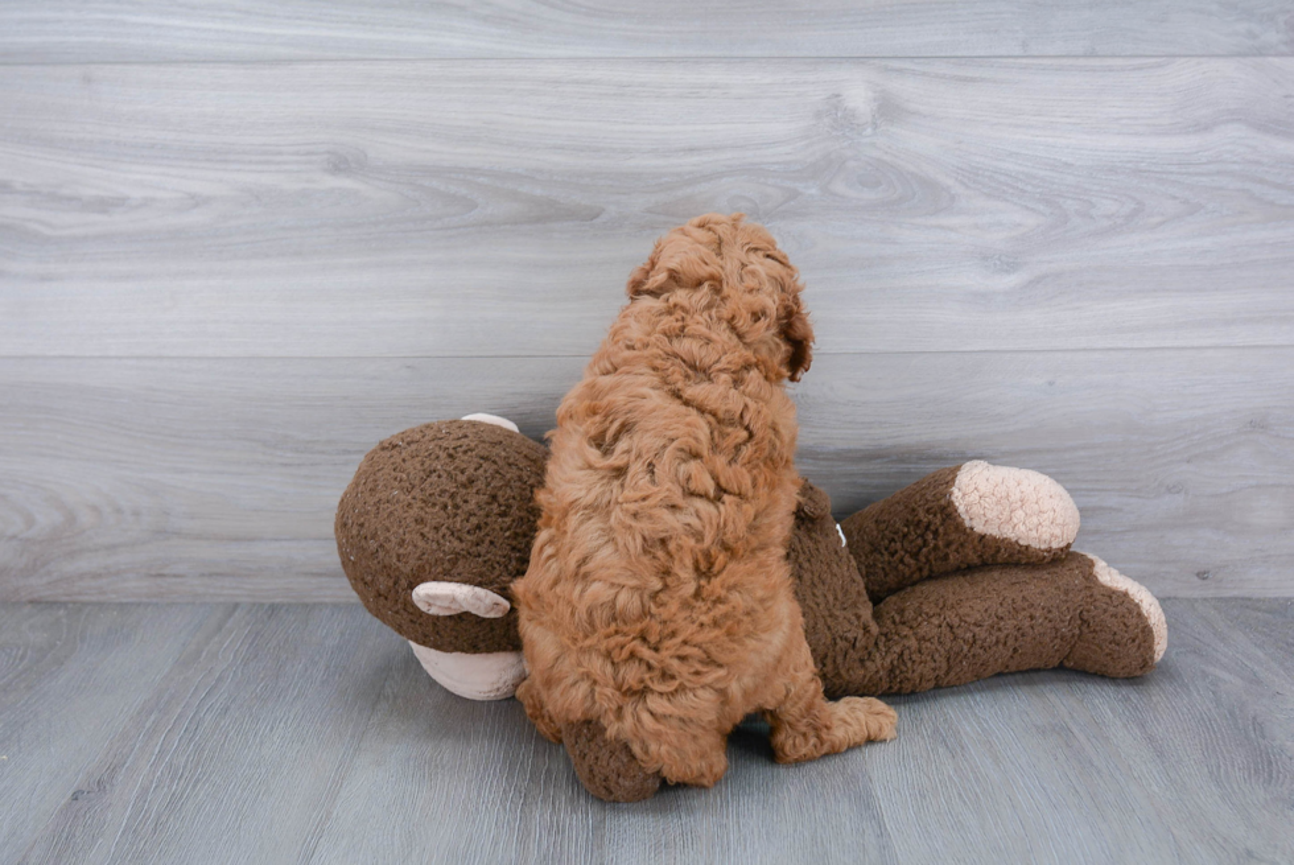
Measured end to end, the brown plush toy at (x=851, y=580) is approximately 45.0 cm.
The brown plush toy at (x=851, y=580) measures 18.6 cm across.
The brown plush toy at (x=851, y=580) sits 61.0 cm from the camera.
